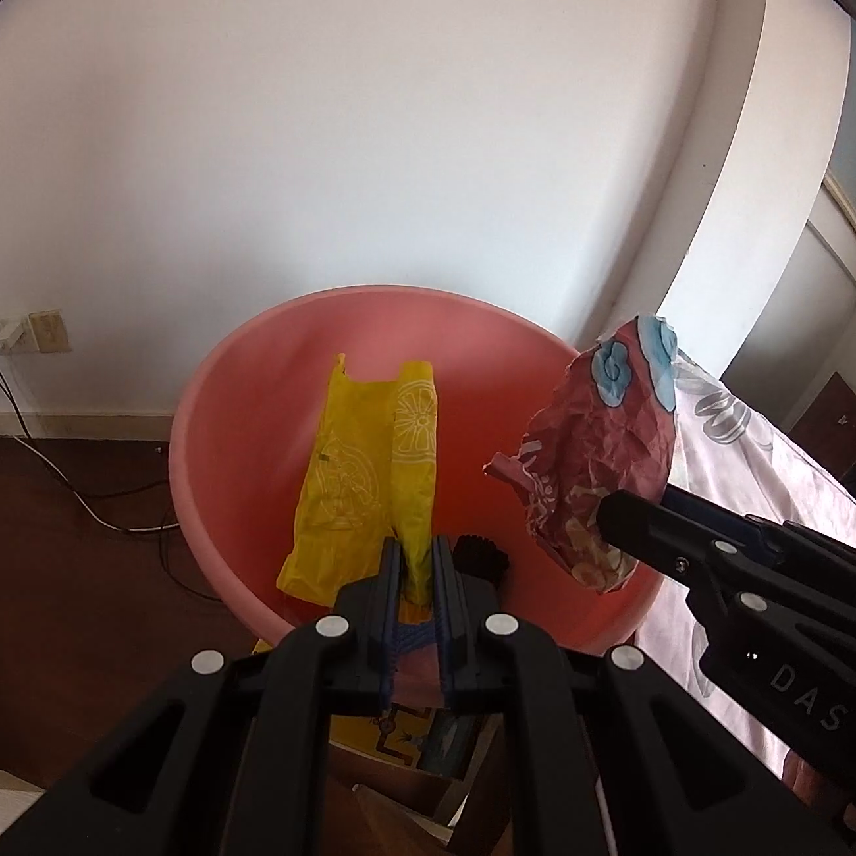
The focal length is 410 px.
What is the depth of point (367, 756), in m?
0.256
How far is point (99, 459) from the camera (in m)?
0.677
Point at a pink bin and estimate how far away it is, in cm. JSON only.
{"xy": [246, 420], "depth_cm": 19.8}
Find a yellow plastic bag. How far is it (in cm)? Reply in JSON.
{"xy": [371, 471], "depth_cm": 13.5}
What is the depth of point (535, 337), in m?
0.237
